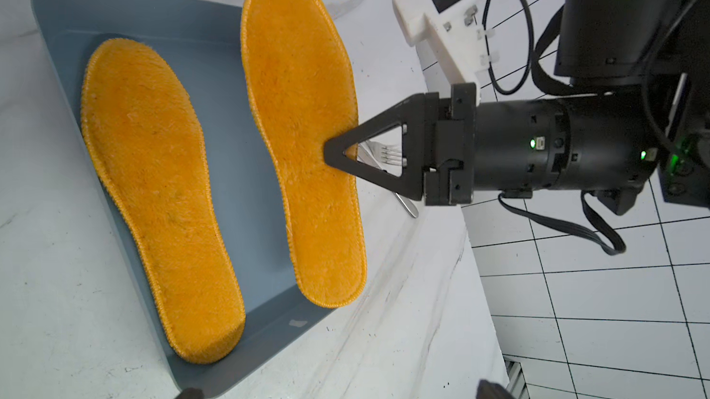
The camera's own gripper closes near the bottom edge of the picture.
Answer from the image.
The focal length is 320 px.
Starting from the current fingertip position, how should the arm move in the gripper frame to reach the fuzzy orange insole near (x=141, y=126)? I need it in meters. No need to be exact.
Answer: left by 0.13 meters / up by 0.04 meters / forward by 0.17 meters
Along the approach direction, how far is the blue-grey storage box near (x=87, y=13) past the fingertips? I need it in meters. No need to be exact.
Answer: 0.19 meters
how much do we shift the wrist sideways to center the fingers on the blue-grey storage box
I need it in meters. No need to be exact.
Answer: left by 0.17 meters
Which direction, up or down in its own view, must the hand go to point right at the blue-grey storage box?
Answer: up
